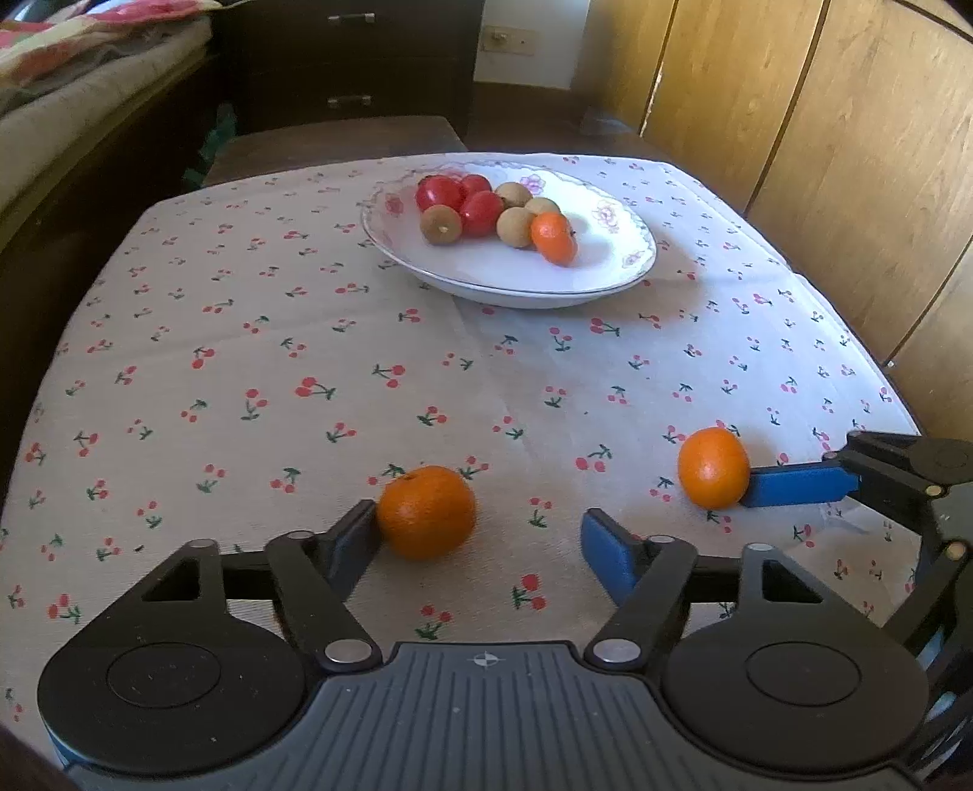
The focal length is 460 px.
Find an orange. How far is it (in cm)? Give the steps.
Location: (427, 509)
Opposite edges: (383, 535), (471, 489)
Size in the image = √((471 − 383)² + (535 − 489)²) = 99 px
Real size ≈ 3.2 cm
Depth = focal length × real size ÷ size in the image = 460 × 3.2 ÷ 99 = 14.9 cm
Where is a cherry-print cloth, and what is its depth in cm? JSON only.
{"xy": [248, 372], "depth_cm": 19.7}
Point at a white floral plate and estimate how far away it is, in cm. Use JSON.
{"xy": [616, 245], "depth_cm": 28.0}
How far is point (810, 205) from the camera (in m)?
0.594
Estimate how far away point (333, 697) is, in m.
0.049
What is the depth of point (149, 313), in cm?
21.3
